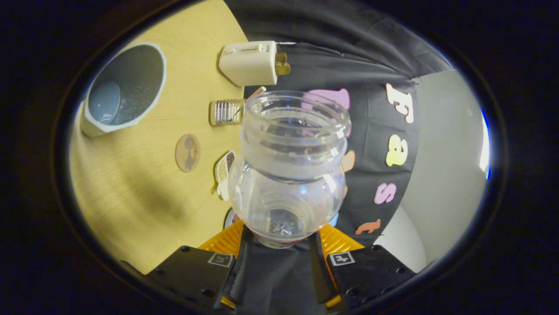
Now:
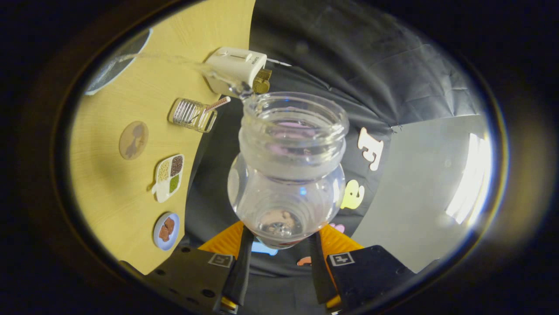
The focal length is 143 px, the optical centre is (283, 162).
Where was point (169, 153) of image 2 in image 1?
[221, 153]
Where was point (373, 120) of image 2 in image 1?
[393, 75]
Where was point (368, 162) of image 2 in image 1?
[403, 115]
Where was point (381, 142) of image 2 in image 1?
[408, 95]
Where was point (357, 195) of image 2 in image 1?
[401, 149]
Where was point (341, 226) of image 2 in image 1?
[393, 186]
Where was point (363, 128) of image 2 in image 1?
[387, 84]
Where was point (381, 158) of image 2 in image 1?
[414, 110]
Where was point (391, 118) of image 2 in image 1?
[408, 71]
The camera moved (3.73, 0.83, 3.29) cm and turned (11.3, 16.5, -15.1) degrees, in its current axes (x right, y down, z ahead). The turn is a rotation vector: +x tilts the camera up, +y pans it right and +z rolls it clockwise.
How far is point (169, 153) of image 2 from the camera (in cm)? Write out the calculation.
Match in image 1: (221, 153)
Lens distortion: too large to triangulate
Estimated depth ~ 32.2 cm
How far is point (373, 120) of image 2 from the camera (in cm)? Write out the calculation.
Match in image 1: (393, 75)
Lens distortion: too large to triangulate
Estimated depth ~ 95.4 cm
